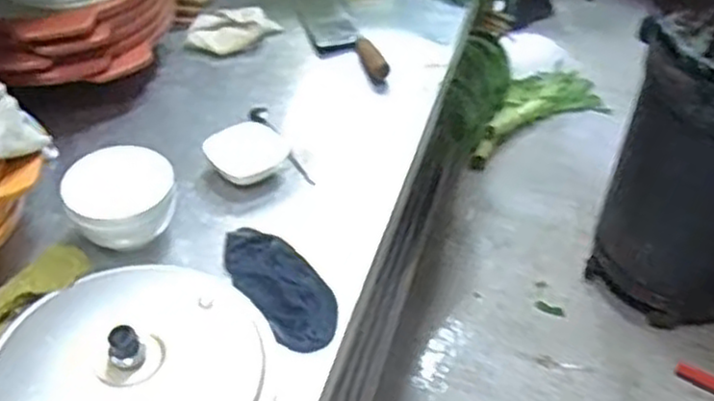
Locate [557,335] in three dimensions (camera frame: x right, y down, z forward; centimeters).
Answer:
(49.4, 33.2, 184.3)

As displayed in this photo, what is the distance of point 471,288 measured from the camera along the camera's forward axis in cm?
191.8

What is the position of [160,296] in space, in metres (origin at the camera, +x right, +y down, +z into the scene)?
(-0.203, 0.099, 0.770)

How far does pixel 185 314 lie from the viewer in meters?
0.767

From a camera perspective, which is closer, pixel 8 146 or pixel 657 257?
pixel 8 146

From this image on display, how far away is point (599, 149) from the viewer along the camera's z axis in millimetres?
2409

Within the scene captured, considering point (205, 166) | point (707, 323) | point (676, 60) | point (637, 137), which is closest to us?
point (205, 166)

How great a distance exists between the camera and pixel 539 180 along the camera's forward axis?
2.297 meters

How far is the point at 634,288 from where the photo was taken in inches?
69.22

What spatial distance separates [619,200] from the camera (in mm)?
1725

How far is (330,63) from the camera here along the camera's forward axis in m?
1.247

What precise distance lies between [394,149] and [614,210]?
780 mm

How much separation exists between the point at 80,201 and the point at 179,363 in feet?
0.804

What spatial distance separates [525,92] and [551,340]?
1.001 m

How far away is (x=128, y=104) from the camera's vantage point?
1.129 meters

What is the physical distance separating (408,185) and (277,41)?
0.374 meters

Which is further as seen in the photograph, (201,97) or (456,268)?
(456,268)

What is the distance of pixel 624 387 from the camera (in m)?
1.727

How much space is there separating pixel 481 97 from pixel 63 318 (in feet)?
4.019

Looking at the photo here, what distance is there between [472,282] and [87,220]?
125.6 cm

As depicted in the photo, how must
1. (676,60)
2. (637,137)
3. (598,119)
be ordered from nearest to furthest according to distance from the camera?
(676,60), (637,137), (598,119)

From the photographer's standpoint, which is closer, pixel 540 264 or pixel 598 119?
pixel 540 264

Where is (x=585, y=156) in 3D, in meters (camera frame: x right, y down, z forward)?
(0.722, -0.139, 2.385)
